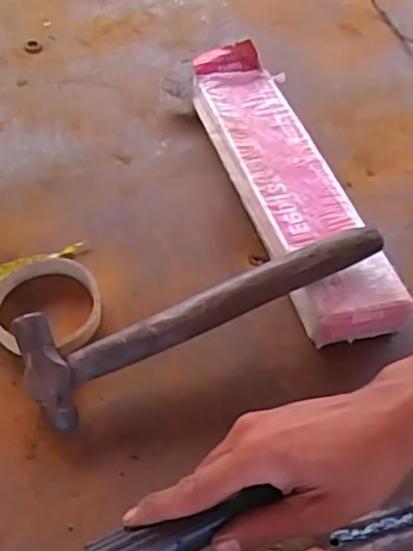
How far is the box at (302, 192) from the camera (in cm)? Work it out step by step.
Edges: (196, 56), (374, 337)
Real span ≈ 31.0 cm
Span in pixels = √((374 − 196)² + (337 − 56)²) = 333 px
Focal length ≈ 610 px
Depth = focal length × real span / span in pixels = 610 × 31.0 / 333 = 56.8 cm
